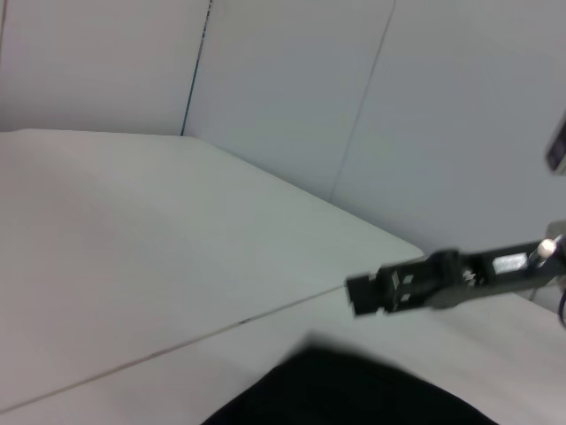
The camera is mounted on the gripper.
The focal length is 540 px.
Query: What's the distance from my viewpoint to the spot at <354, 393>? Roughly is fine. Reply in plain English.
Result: It's 46 cm away.
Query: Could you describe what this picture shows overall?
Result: A pale, flat surface that looks like a tabletop fills much of the view at a tilted angle, with plain light grey panels behind it. A blurry, dark jointed mechanical part reaches in from the right, and a dark shape rises from the bottom edge.
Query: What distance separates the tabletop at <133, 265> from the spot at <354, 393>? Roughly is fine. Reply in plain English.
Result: Roughly 26 cm in a straight line.
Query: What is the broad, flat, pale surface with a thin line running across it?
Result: It looks like a white tabletop.
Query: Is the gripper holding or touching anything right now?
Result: Nothing that can be seen.
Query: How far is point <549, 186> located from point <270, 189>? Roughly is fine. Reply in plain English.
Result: 45 cm
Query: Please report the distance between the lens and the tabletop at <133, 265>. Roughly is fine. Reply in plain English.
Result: Depth: 56 cm.
